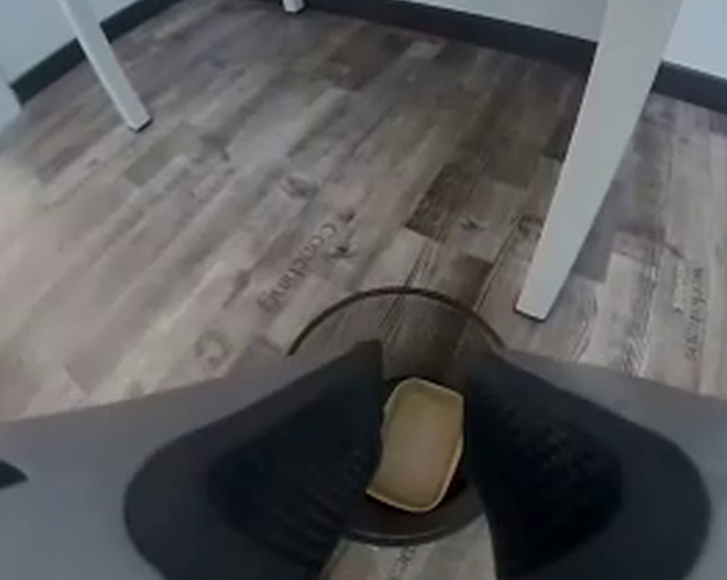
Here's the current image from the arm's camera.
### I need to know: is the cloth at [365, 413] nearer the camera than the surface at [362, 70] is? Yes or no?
Not in view

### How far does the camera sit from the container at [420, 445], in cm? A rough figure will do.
68 cm

